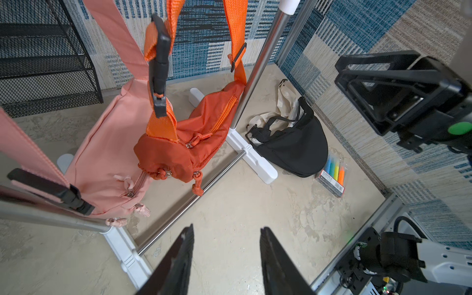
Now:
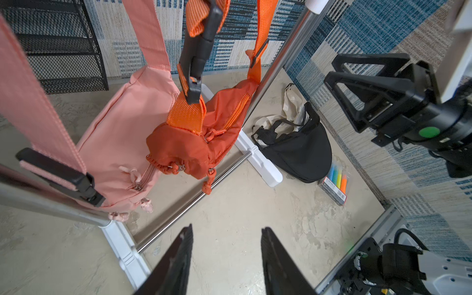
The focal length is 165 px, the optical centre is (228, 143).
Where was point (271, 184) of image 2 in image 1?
[267, 181]
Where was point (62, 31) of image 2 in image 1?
[55, 51]
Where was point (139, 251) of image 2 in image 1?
[139, 253]
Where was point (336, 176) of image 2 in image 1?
[333, 168]
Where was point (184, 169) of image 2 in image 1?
[172, 174]
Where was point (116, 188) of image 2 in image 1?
[109, 196]
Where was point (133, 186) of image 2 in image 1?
[126, 193]
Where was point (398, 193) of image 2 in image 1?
[398, 181]
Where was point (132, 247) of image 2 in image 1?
[132, 250]
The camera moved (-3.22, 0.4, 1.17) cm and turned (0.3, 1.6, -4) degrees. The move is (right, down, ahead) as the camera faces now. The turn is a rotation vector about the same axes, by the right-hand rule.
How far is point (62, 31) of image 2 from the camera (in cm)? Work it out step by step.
In image 1: (55, 51)
Lens distortion: small, but non-square pixels can throw off triangulation
Depth by eye ≈ 36.3 cm
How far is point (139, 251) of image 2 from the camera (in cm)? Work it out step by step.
In image 1: (139, 253)
Lens distortion: small, but non-square pixels can throw off triangulation
Depth by eye ≈ 31.6 cm
